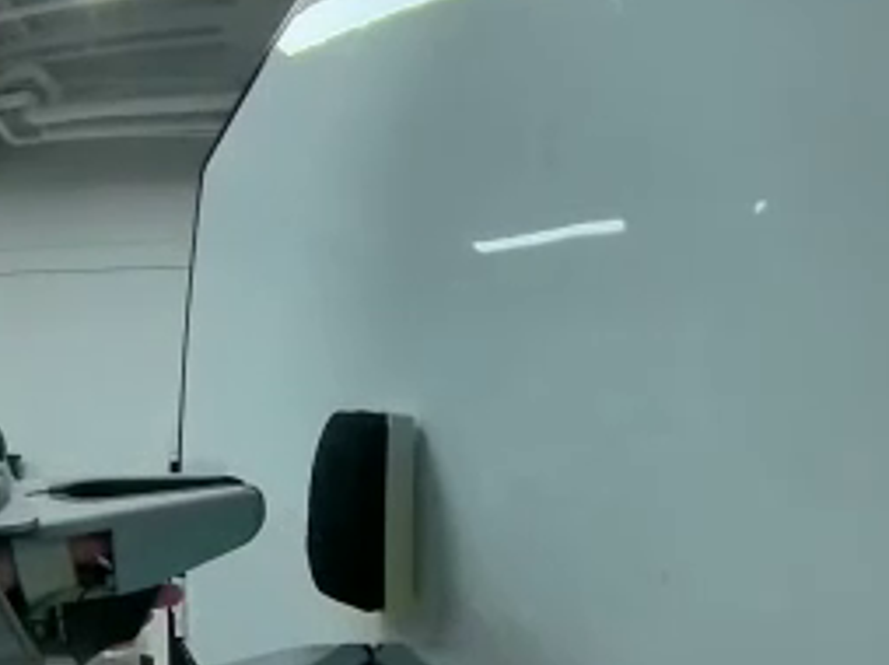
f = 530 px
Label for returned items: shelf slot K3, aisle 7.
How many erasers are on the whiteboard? Just one eraser.
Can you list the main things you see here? I can see a glossy whiteboard, a black eraser with a pale pad, a grey ledge-like part with a dark pen-like object on it, and a pale wall behind.
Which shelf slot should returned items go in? Returned items should go in shelf slot K3.
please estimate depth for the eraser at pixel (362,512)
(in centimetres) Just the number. 28.2
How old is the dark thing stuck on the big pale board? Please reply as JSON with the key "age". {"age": "can't tell from the photo"}
